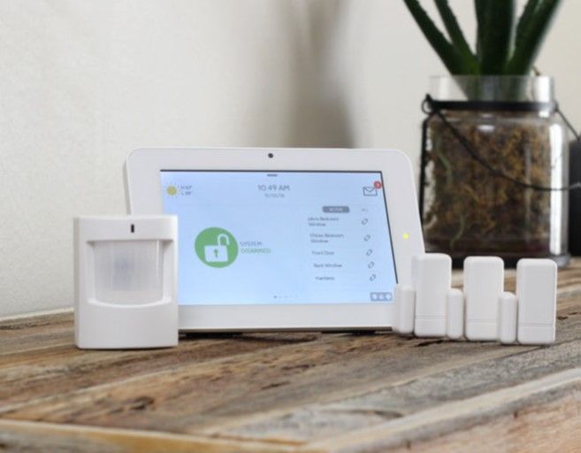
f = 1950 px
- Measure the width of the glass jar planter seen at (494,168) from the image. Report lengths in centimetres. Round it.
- 14 cm
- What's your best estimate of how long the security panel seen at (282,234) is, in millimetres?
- 195 mm
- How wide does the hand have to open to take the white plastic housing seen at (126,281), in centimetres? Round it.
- 6 cm
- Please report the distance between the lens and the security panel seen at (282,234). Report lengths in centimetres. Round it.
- 129 cm
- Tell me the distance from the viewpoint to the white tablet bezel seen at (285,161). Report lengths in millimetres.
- 1310 mm
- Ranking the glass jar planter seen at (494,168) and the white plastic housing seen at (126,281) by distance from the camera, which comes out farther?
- the glass jar planter
